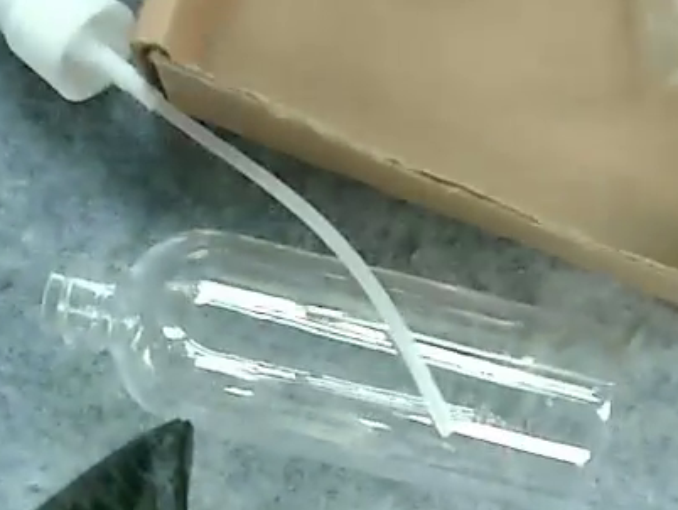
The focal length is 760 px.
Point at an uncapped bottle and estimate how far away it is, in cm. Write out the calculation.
Pixel: (343, 363)
Edge pixels: (45, 290), (605, 426)
Span in pixels = sqrt((605 - 45)^2 + (426 - 290)^2) = 576 px
Real span ≈ 13.5 cm
Depth = focal length * real span / span in pixels = 760 * 13.5 / 576 = 17.8 cm
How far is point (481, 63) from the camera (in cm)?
17.7
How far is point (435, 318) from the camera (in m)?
0.178
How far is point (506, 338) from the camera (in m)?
0.178
